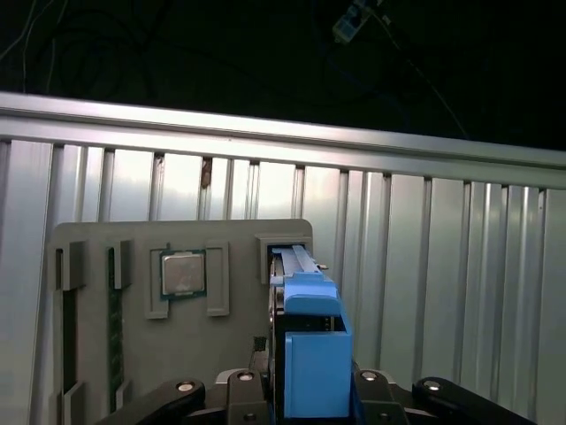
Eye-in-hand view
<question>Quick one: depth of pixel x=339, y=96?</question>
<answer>116.2 cm.</answer>
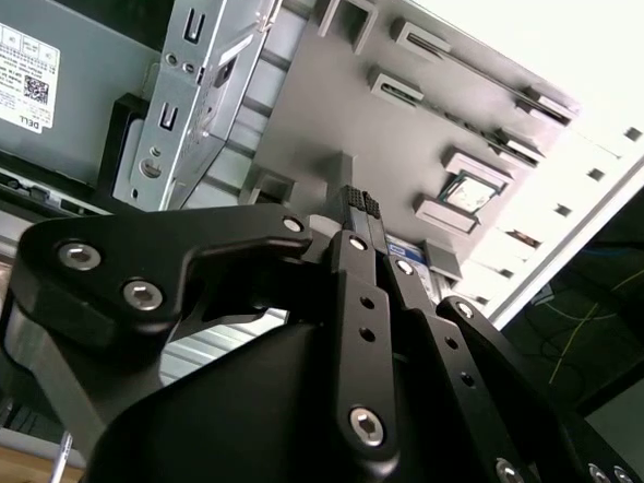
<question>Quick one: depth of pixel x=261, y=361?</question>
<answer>7.7 cm.</answer>
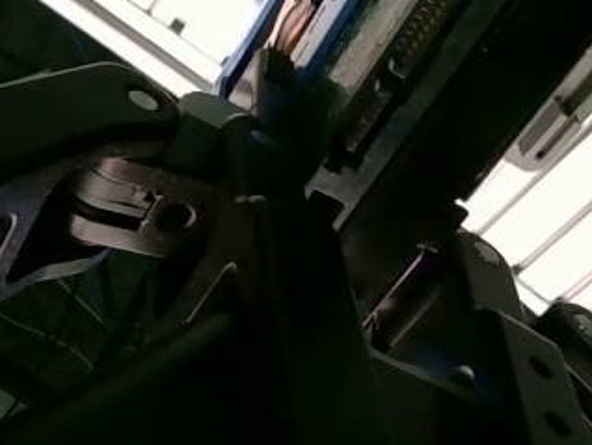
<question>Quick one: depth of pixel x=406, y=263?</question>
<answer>13.3 cm.</answer>
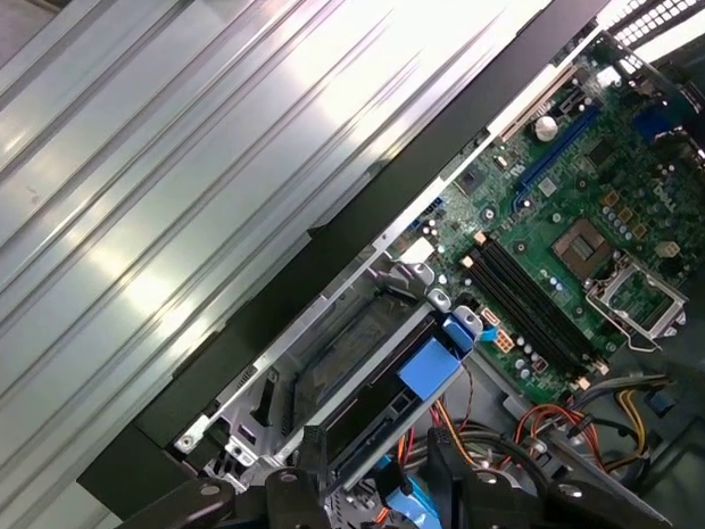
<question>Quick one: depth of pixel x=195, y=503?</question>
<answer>9.4 cm.</answer>
